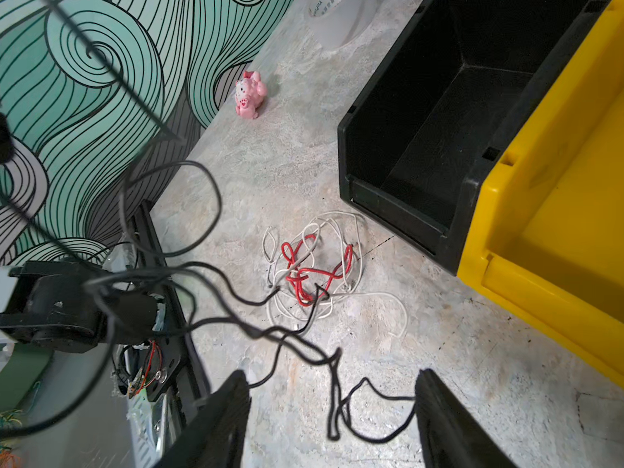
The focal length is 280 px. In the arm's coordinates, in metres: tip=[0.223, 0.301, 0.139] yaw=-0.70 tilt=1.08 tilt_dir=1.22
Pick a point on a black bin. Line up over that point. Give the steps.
Black bin: at (394, 208)
Spot straight below the gripper: (429, 386)
Error right in the image ≈ 0.006 m, after correcting for the viewing angle (in raw pixels, the point is left of the landing spot)
Error up in the image ≈ 0.110 m
Image right, in the arm's axes = (cos(yaw), sin(yaw)) = (cos(-0.70), sin(-0.70)) = (0.765, -0.644)
Image up, in the arm's axes = (-sin(yaw), cos(yaw)) = (0.644, 0.765)
Move = error right × image right + error up × image up = 0.006 × (0.765, -0.644) + 0.110 × (0.644, 0.765) = (0.075, 0.080) m
New position = tip + move = (0.223, 0.301) + (0.075, 0.080) = (0.298, 0.381) m
Distance to move = √(0.075² + 0.080²) = 0.110 m
Already lined up (within 0.02 m)? 0.110 ≥ 0.02, so no
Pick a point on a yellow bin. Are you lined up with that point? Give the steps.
Yellow bin: at (565, 238)
Spot straight below the gripper: (429, 386)
Error right in the image ≈ 0.102 m
Error up in the image ≈ 0.076 m
Image right, in the arm's axes = (cos(yaw), sin(yaw)) = (cos(-0.70), sin(-0.70)) = (0.765, -0.644)
Image up, in the arm's axes = (-sin(yaw), cos(yaw)) = (0.644, 0.765)
Move = error right × image right + error up × image up = 0.102 × (0.765, -0.644) + 0.076 × (0.644, 0.765) = (0.127, -0.008) m
New position = tip + move = (0.223, 0.301) + (0.127, -0.008) = (0.350, 0.293) m
Distance to move = √(0.127² + (-0.008)²) = 0.127 m
Lined up (within 0.02 m)? 0.127 ≥ 0.02, so no
